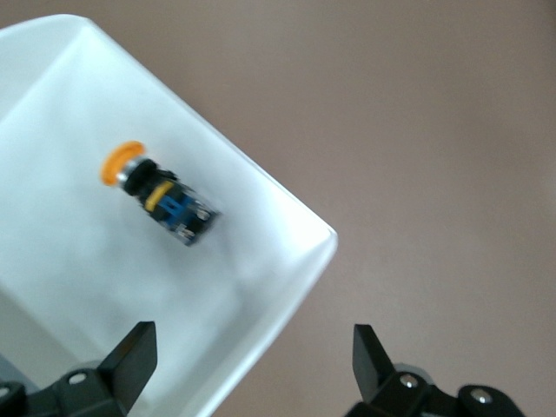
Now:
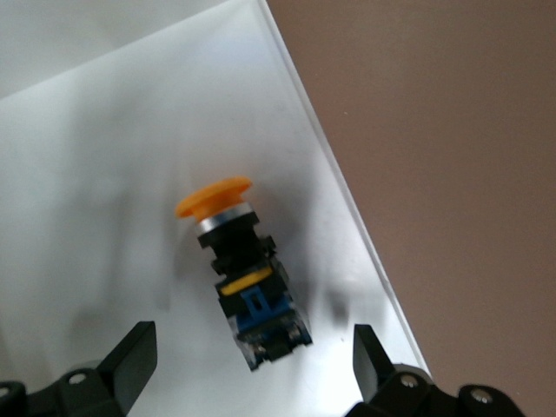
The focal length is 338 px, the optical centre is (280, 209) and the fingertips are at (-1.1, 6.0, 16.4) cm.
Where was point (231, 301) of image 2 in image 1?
[156, 211]
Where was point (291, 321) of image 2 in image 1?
[195, 206]
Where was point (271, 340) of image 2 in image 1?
[190, 223]
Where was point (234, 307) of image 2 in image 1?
[159, 213]
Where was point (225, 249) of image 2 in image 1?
[138, 186]
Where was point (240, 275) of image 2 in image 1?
[151, 193]
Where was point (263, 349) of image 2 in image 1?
[191, 232]
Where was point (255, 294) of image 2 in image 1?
[168, 201]
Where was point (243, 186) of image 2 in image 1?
[136, 146]
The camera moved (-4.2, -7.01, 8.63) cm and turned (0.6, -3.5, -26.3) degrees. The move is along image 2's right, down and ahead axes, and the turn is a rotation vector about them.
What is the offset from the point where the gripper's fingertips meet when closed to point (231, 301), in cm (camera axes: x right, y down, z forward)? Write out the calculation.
Same point in image 1: (156, 211)
Lens distortion: small
Corrected for the turn = (156, 211) rotated by (-0.6, 3.5, 26.3) degrees = (189, 165)
Shift in y = 165 - 301 = -136 px
Pixels from centre = 165 - 209 = -44 px
Depth = (focal length · move down - pixels from centre · move ahead) / shift = (338 · (-7.01) - (-44) · 8.63) / (-136) = (-2369.38 - (-379.72)) / (-136) = -1989.66 / (-136) = 14.6 cm
Right of the camera = (x - centre x) · depth / focal length = (231 - 280) · 14.6 / 338 = -2.1 cm
Down from the camera = (y - centre y) · depth / focal length = (301 - 209) · 14.6 / 338 = 4.0 cm
Offset = (right, down, depth) - fingertips = (-2.1, 4.0, 14.6) - (-1.1, 6.0, 16.4) = (-1.0, -2.0, -1.8) cm
Between the fingers? no
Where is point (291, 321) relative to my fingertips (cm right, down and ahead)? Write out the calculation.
Same point in image 1: (195, 206)
Lens distortion: small
Corrected for the turn = (195, 206) rotated by (-0.6, 3.5, 26.3) degrees = (225, 177)
Shift in y = 177 - 321 = -144 px
Pixels from centre = 177 - 209 = -32 px
Depth = (focal length · move down - pixels from centre · move ahead) / shift = (338 · (-7.01) - (-32) · 8.63) / (-144) = (-2369.38 - (-276.16)) / (-144) = -2093.22 / (-144) = 14.5 cm
Right of the camera = (x - centre x) · depth / focal length = (291 - 280) · 14.5 / 338 = 0.5 cm
Down from the camera = (y - centre y) · depth / focal length = (321 - 209) · 14.5 / 338 = 4.8 cm
Offset = (right, down, depth) - fingertips = (0.5, 4.8, 14.5) - (-1.1, 6.0, 16.4) = (1.6, -1.2, -1.9) cm
Between the fingers? maybe
